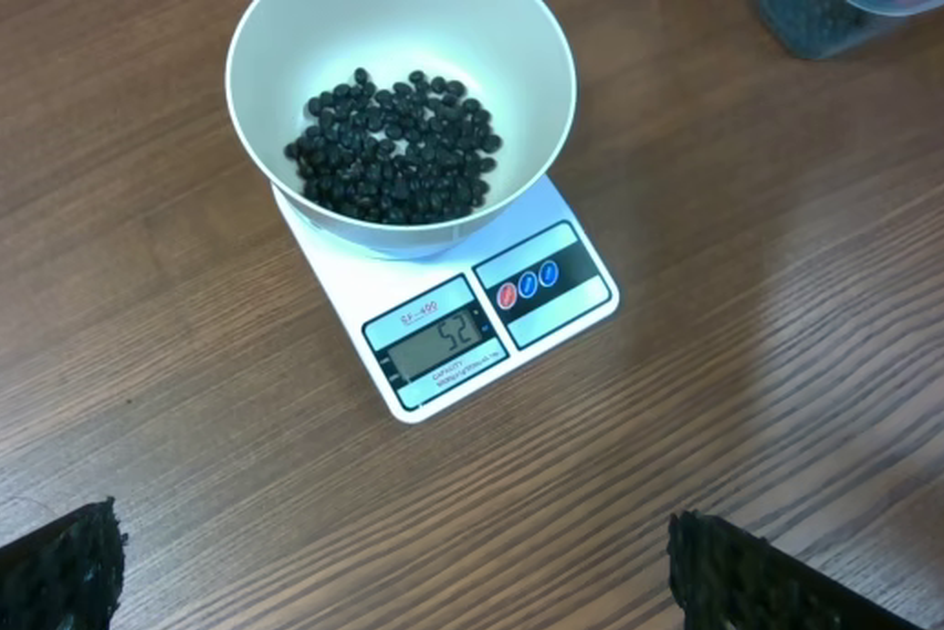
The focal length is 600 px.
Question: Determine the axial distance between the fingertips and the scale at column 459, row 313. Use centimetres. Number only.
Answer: 24

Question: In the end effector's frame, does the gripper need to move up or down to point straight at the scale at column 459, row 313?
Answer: down

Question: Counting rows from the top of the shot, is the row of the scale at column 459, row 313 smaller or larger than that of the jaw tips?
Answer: smaller

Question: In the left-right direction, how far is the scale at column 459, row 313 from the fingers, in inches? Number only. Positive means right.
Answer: 1

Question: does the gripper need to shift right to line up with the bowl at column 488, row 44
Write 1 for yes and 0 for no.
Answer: 1

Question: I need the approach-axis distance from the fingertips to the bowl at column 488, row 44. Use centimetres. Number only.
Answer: 30

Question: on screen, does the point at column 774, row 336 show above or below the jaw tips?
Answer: above

